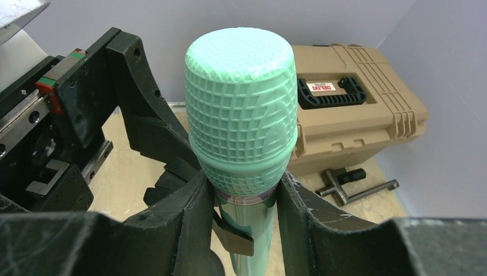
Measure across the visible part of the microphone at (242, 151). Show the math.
Actual size ~ 3.7 cm
Edges: (194, 151), (291, 151)
Size in the image = 291 - 194 = 97 px
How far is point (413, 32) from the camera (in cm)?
58.8
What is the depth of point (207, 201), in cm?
9.2
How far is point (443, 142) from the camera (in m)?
0.54
